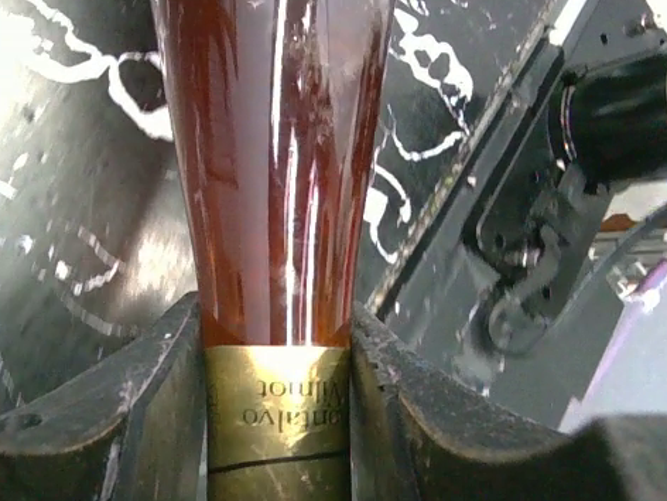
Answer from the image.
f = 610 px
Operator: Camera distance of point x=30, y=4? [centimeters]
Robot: 18.5 centimeters
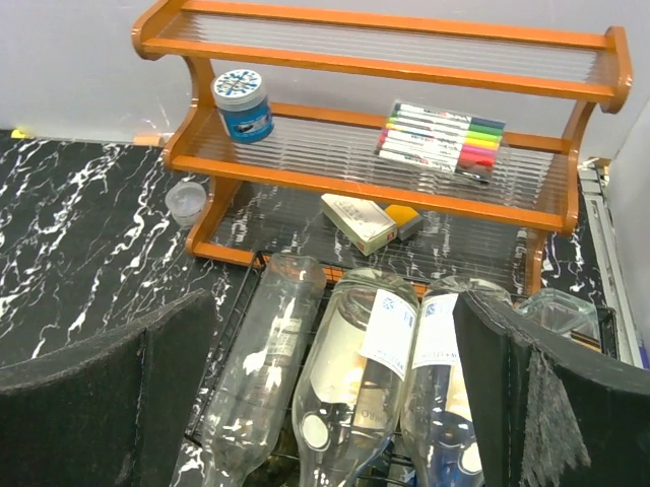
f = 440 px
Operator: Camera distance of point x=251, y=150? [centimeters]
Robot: 56.9 centimeters
